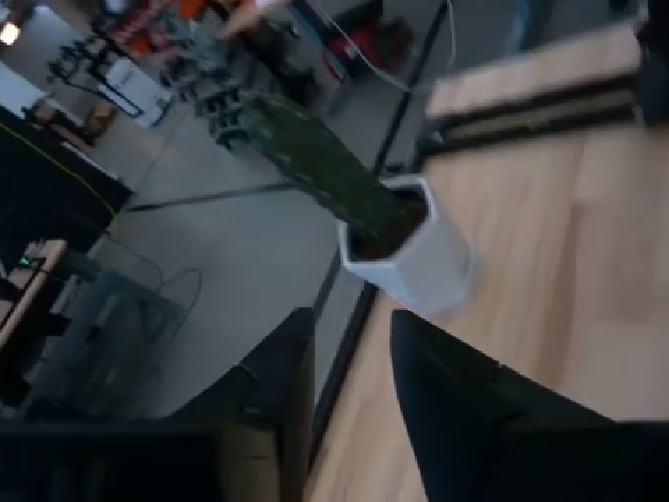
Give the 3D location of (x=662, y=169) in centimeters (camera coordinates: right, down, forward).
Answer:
(36.8, -9.2, 52.3)

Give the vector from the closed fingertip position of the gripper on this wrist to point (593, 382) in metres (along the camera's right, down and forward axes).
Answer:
(0.248, 0.109, 0.341)

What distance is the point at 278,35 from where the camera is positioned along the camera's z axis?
10.752 ft

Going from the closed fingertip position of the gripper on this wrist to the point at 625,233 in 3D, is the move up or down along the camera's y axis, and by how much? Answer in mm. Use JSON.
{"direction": "up", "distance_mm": 39}

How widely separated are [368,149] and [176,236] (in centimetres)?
186.8

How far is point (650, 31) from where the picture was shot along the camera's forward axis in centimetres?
49.4

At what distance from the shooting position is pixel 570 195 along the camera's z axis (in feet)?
1.90

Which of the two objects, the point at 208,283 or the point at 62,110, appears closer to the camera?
the point at 208,283

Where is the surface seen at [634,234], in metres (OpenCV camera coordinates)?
(0.326, -0.017, 0.504)

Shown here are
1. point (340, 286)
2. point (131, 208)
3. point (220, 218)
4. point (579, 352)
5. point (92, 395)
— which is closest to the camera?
point (579, 352)

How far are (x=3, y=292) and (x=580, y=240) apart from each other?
2758 mm

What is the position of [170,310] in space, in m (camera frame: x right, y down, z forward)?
(-1.093, 0.394, 2.944)

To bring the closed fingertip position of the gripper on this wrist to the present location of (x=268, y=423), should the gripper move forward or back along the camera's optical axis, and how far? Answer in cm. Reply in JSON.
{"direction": "back", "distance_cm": 5.3}

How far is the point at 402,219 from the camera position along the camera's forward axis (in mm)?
532

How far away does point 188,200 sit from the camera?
3902 millimetres

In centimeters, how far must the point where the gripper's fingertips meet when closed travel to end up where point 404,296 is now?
47.8

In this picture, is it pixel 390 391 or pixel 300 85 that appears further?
pixel 300 85

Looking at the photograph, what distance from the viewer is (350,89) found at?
3111 mm

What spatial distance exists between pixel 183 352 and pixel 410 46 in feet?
7.80

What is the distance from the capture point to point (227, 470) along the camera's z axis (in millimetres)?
36

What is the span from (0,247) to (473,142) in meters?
2.79

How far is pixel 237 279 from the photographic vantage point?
2701mm

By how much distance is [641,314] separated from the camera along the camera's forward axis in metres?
0.46

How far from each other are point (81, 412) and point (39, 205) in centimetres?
242.3

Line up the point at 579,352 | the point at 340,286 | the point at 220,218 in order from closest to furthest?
the point at 579,352
the point at 340,286
the point at 220,218

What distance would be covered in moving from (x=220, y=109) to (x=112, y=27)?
930mm
